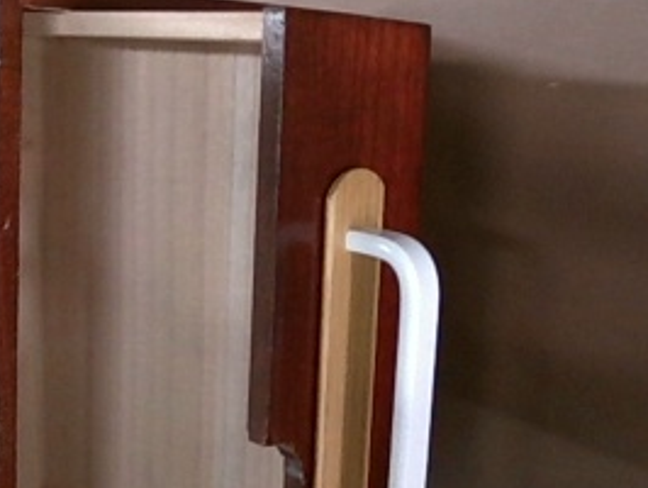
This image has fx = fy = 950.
Question: From where this photo was taken, how far away is the surface at column 520, row 111? In centimetres, please. Roughly is fine.
Answer: 43 cm

Question: What's the camera's distance to the surface at column 461, row 398? In centimetres, please. Roughly is fine.
Answer: 47 cm

Question: Does the surface at column 439, row 272 or the white bar handle at pixel column 410, row 440 sit farther from the camera?
Answer: the surface at column 439, row 272

